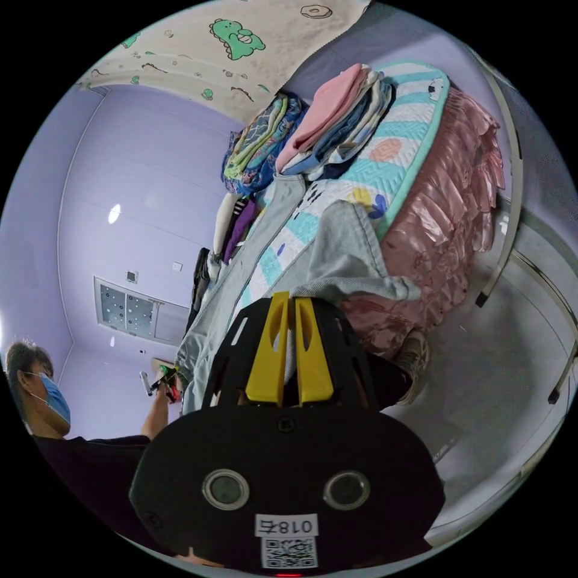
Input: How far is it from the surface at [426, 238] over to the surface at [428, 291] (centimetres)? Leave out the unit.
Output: 18.4
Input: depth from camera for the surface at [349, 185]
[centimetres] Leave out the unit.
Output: 25.9
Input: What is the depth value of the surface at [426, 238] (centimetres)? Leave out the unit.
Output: 24.3
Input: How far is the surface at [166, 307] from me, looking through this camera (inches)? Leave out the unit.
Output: 69.2
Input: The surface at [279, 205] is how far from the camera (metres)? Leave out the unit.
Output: 0.529
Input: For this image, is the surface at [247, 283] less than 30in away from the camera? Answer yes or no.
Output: yes
